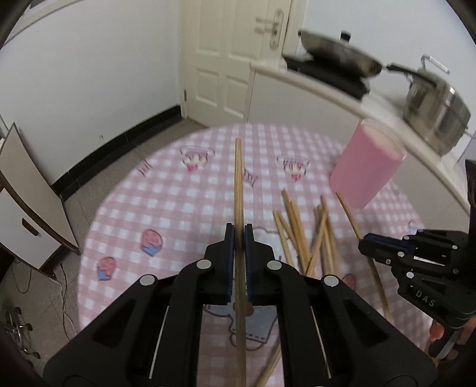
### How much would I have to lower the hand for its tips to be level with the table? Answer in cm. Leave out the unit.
7

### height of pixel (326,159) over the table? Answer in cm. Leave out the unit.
0

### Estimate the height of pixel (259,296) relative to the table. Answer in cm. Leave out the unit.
11

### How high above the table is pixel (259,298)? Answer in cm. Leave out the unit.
11

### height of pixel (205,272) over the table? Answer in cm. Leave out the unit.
10

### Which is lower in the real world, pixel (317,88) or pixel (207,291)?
pixel (317,88)

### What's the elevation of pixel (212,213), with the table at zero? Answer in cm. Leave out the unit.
0

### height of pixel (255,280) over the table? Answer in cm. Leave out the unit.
11

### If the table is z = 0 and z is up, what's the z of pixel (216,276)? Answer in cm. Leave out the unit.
10

